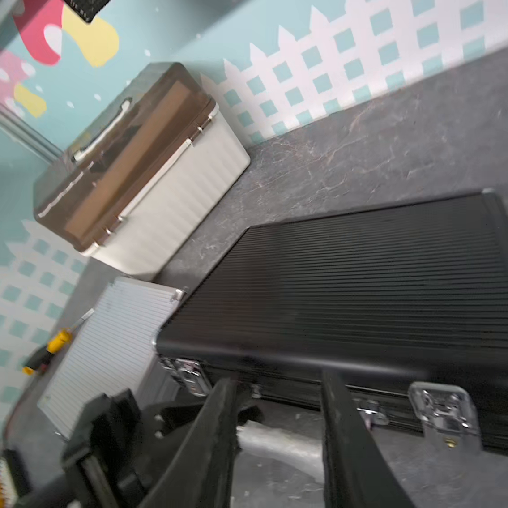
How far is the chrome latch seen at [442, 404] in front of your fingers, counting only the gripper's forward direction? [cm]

About 4.4 cm

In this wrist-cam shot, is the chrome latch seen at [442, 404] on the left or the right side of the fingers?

Right

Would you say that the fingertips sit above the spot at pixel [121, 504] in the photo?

Yep

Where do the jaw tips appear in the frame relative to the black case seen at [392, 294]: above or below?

Below

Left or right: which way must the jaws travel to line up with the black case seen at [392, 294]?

Right

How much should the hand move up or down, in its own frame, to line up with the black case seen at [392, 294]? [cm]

Down by 5.5 cm

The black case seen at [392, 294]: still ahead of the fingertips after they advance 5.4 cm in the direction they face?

Yep

